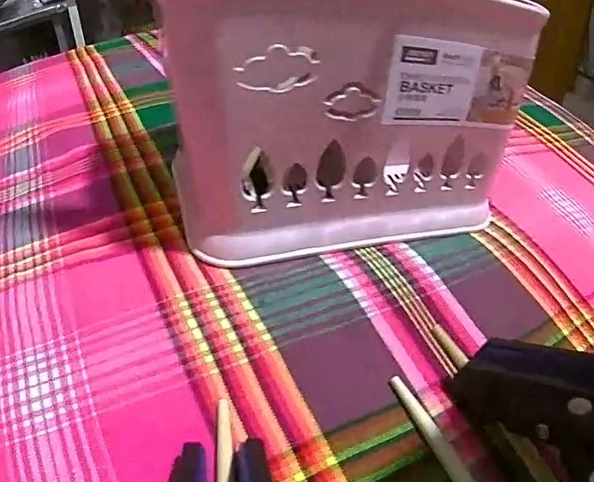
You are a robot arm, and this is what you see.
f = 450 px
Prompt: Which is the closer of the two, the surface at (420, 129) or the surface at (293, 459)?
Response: The surface at (293, 459)

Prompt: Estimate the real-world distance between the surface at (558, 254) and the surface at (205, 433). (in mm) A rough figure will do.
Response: 185 mm

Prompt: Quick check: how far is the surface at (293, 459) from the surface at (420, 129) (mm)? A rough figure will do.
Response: 123 mm

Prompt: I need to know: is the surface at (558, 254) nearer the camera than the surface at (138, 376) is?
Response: No

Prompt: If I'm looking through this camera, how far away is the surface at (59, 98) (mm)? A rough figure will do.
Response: 307 mm

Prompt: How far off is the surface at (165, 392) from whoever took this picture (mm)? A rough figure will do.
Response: 129 mm

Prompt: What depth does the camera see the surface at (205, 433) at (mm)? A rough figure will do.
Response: 120 mm

